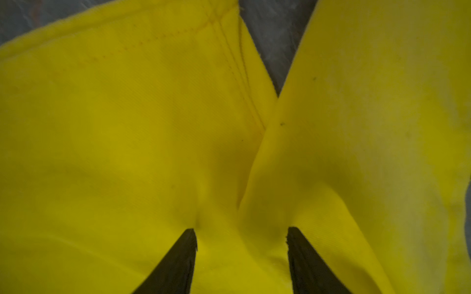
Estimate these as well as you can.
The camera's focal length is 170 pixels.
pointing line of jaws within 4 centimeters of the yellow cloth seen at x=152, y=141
No
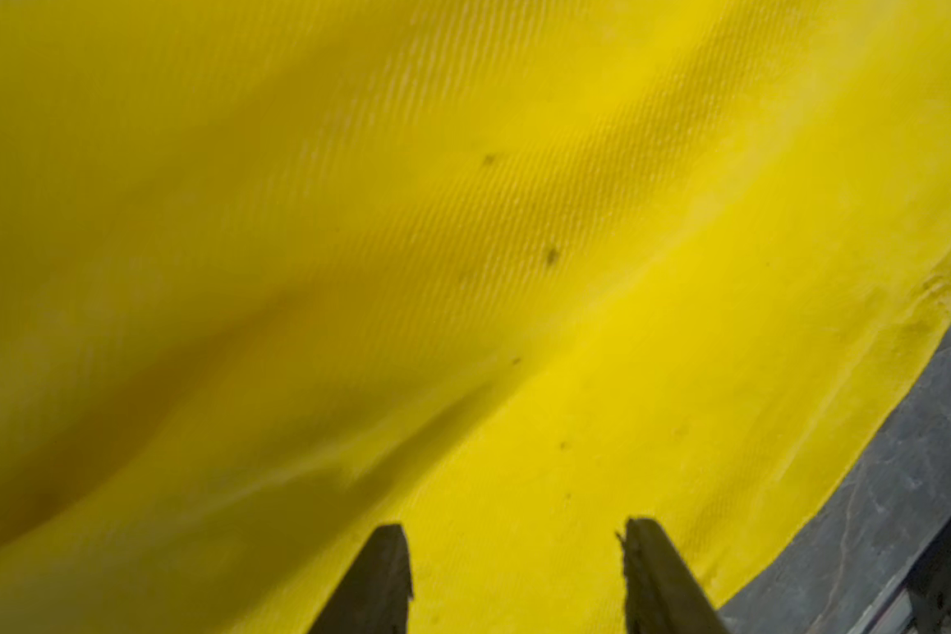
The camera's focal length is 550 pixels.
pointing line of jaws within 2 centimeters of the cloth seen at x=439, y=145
No
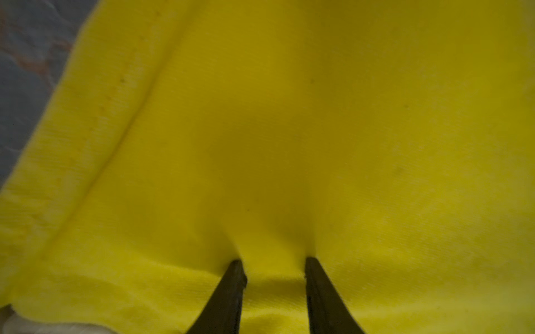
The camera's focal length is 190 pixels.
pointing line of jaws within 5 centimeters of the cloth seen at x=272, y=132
No
